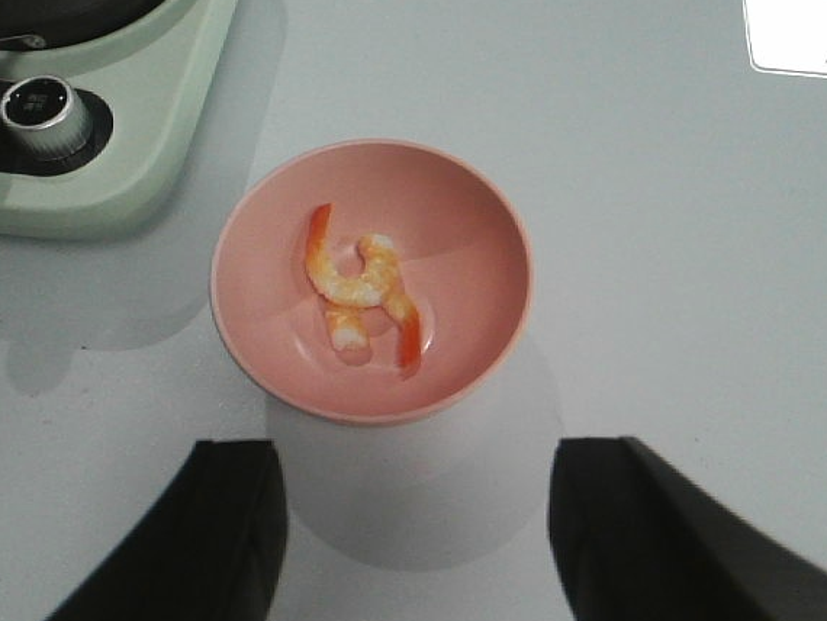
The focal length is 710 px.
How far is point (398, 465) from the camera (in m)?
0.321
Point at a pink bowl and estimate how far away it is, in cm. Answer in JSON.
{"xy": [454, 229], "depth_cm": 33.8}
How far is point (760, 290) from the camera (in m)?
0.359
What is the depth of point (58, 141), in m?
0.315
